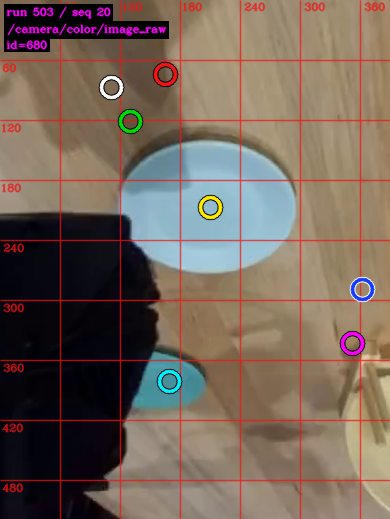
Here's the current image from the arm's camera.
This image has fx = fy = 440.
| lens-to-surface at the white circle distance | 231 mm |
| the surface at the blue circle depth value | 354 mm |
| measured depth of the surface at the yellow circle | 292 mm |
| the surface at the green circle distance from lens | 247 mm |
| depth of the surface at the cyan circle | 470 mm |
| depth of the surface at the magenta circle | 409 mm |
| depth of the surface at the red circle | 225 mm |
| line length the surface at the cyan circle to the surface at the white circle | 322 mm |
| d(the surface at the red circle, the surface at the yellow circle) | 96 mm |
